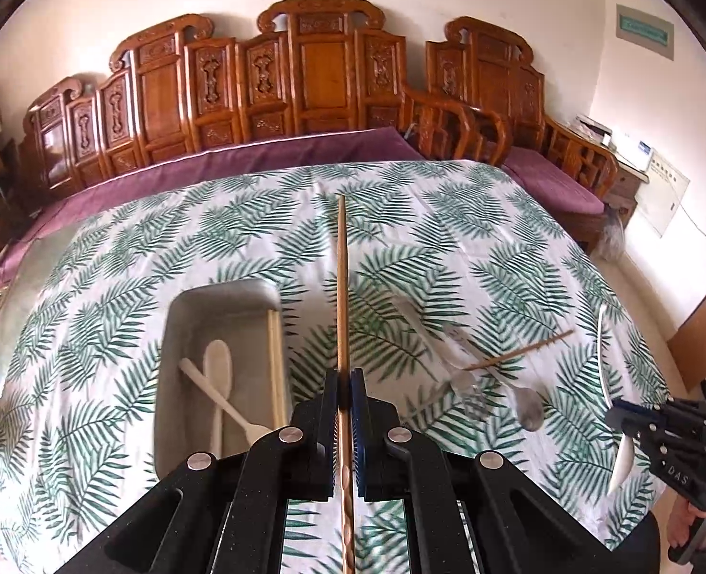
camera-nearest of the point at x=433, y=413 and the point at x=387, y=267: the point at x=433, y=413
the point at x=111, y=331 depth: 29.6 centimeters
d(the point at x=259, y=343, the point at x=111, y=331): 22.6 centimeters
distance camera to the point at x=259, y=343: 29.8 centimeters
